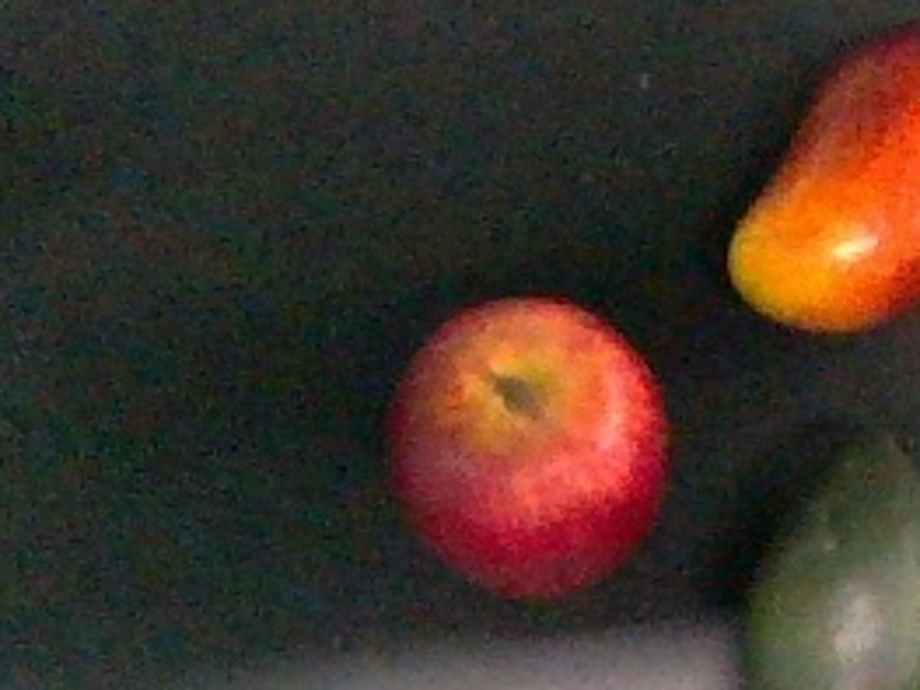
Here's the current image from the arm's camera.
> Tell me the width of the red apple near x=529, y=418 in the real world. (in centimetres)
7.4 cm
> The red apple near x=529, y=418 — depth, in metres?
0.360 m
